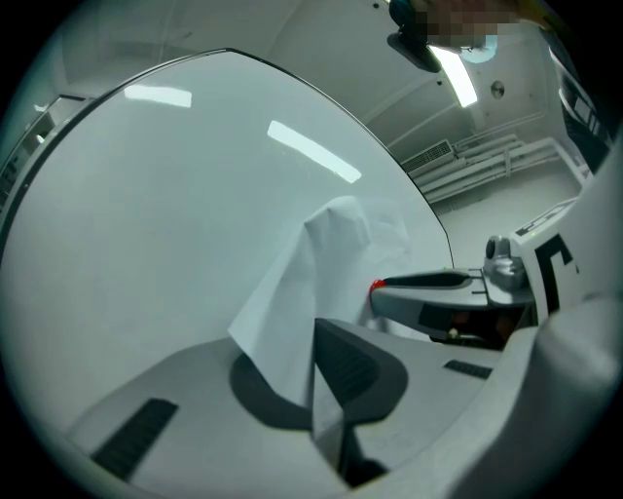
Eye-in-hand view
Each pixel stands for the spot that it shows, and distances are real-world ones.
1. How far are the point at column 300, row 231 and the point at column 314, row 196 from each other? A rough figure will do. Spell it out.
Four centimetres
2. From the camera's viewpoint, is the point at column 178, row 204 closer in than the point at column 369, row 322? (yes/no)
Yes
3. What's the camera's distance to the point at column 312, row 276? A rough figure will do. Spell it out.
Thirteen centimetres
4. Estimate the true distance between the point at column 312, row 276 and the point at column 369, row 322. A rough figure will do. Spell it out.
Eight centimetres
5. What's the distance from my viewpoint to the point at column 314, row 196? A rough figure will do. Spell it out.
Fourteen centimetres
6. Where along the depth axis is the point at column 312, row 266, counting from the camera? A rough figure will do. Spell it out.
Thirteen centimetres
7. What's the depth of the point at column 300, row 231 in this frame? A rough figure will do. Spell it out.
Thirteen centimetres
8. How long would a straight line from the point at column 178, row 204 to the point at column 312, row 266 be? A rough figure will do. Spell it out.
Eleven centimetres
